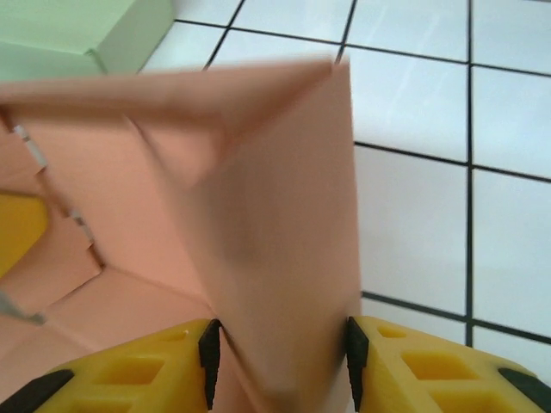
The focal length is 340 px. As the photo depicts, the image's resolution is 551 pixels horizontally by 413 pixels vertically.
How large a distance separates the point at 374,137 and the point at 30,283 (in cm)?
21.6

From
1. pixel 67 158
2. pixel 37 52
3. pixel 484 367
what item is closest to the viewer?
pixel 484 367

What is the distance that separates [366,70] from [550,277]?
0.183 meters

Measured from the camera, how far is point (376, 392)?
0.226 ft

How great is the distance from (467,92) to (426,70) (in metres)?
0.035

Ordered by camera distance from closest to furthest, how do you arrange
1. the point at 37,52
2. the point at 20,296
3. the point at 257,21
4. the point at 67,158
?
1. the point at 67,158
2. the point at 20,296
3. the point at 37,52
4. the point at 257,21

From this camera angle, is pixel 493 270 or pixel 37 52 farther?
pixel 37 52

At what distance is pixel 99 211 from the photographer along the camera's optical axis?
159 millimetres

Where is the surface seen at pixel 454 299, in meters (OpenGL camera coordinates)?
(0.094, -0.047, -0.178)

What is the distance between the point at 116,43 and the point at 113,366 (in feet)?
0.778

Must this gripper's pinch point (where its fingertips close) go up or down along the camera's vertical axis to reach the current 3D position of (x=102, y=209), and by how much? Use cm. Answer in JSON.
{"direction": "up", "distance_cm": 3.5}

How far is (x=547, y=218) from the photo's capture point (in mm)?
198

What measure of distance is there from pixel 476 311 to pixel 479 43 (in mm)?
221

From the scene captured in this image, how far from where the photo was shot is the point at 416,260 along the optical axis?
18.9 cm

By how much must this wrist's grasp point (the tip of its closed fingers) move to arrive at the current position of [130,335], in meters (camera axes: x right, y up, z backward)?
(-0.072, -0.026, -0.069)

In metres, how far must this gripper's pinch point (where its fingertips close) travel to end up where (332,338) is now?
0.014

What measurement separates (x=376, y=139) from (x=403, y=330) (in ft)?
0.567

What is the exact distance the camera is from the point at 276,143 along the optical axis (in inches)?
2.39

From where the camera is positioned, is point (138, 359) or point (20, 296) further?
point (20, 296)

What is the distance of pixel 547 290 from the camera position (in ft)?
0.586

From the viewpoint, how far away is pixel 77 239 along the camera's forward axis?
0.577ft

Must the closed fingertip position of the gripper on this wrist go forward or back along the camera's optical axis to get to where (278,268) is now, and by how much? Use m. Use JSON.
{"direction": "back", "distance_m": 0.025}

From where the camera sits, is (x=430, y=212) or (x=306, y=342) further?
(x=430, y=212)

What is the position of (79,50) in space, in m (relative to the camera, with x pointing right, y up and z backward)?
(-0.127, 0.104, -0.219)

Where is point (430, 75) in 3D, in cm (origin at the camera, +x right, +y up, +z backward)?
(11.8, 10.3, -25.8)

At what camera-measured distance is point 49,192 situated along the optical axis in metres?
0.163

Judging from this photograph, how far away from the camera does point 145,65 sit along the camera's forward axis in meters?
0.271
